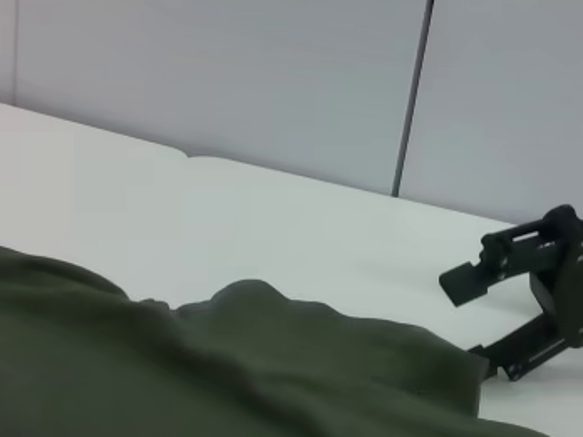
Question: For this image, is pixel (x=334, y=409) less than 830 mm away from the camera? True or false?
Answer: true

Question: How much larger is the depth of pixel (x=428, y=128) than that of the sleeve at (x=322, y=334)?
Answer: Around 239 mm, I think.

Question: Check: pixel (x=300, y=347) nearer than 1000 mm to camera? True or false?
Answer: true

Question: What distance is the pale panelled wall at (x=223, y=15) from the camera at?
Answer: 832 mm or so.

Question: Report the depth value at pixel (x=441, y=335).
Answer: Around 589 mm.

Question: What's the camera's distance to pixel (x=178, y=39)?
Answer: Roughly 855 mm.

